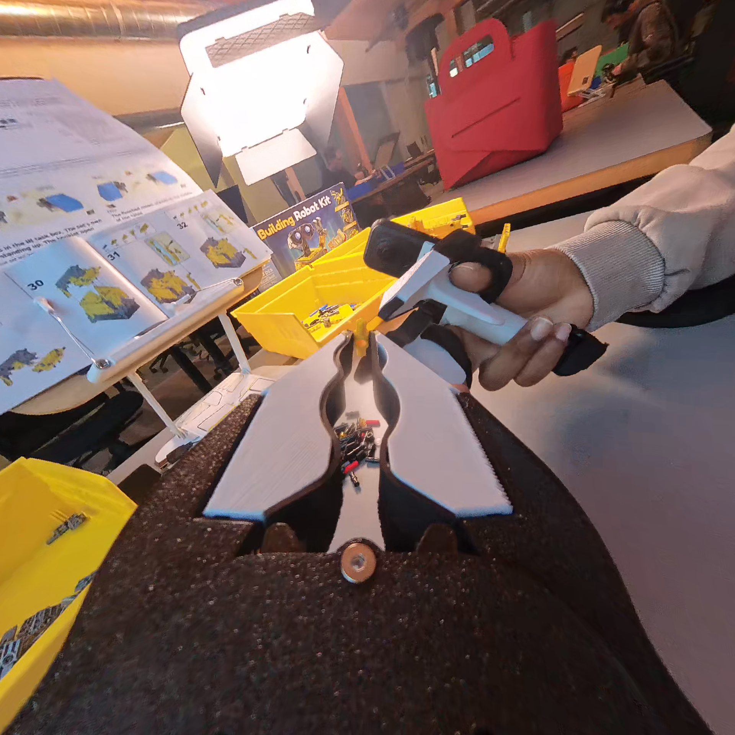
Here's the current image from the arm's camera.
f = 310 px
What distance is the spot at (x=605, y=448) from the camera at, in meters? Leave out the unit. 0.208
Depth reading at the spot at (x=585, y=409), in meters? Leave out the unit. 0.238
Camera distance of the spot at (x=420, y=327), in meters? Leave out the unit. 0.223
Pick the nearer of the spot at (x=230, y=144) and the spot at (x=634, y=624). spot at (x=634, y=624)
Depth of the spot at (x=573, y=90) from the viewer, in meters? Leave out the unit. 2.329
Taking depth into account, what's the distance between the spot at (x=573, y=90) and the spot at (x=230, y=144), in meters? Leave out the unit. 2.976
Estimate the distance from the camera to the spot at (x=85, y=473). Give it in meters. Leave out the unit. 0.269
